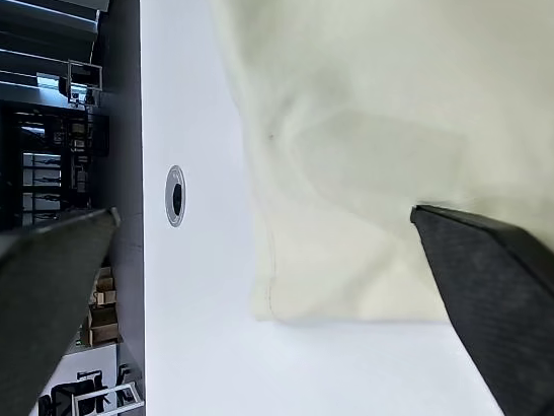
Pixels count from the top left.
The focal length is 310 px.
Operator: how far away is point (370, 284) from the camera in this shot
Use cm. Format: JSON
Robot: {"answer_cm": 11.4}
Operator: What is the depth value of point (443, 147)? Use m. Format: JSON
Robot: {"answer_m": 0.092}
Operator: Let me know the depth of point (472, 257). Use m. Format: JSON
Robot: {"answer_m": 0.066}
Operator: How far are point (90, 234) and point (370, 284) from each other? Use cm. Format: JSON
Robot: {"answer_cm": 9.3}
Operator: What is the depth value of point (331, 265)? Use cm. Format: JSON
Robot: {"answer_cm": 13.1}
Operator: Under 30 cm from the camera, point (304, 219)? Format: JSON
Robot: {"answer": true}
